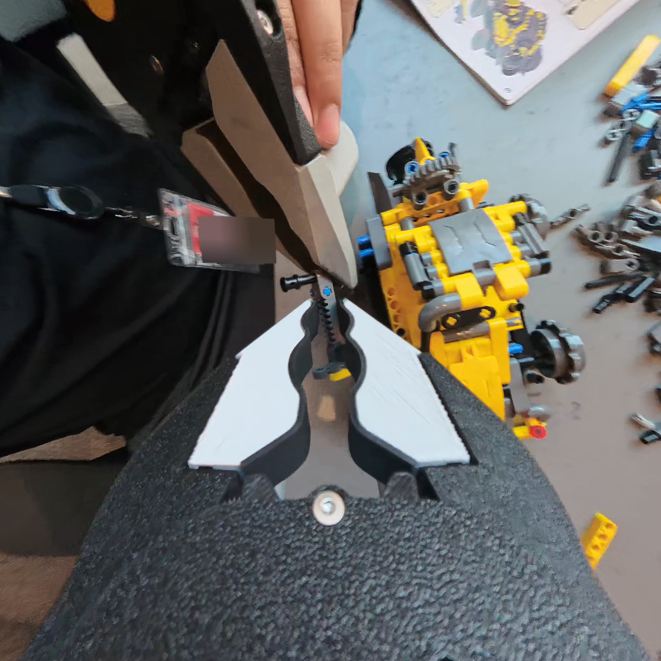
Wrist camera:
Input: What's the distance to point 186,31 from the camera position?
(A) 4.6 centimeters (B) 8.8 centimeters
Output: (B)
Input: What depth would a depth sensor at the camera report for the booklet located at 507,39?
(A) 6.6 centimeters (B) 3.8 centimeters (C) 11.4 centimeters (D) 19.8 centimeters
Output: (D)
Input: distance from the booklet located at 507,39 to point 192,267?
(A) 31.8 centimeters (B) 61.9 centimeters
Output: (A)
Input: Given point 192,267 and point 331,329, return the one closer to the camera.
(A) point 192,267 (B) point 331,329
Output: (B)
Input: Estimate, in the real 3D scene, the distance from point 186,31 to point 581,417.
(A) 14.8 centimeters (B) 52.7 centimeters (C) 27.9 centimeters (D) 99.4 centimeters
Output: (C)
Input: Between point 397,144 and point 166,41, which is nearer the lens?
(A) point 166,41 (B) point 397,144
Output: (A)
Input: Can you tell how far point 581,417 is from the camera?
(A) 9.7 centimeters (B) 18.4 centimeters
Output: (B)
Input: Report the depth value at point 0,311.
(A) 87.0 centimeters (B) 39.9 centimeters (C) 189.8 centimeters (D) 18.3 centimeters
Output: (D)
